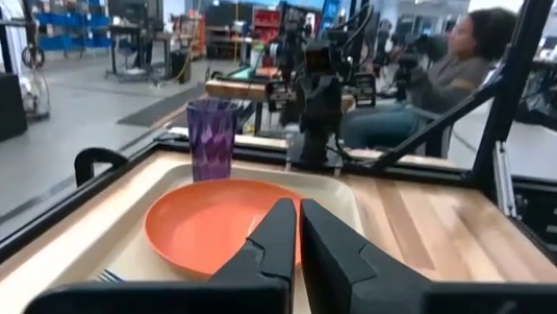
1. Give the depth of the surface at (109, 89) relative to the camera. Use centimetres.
470.2 centimetres
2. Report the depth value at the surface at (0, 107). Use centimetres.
270.2 centimetres
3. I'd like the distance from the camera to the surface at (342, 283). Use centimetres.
6.2 centimetres
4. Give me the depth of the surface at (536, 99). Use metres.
0.877 metres
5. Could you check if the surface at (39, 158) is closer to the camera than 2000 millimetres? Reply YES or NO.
NO
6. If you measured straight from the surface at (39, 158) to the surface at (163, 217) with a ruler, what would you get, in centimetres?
265.8 centimetres
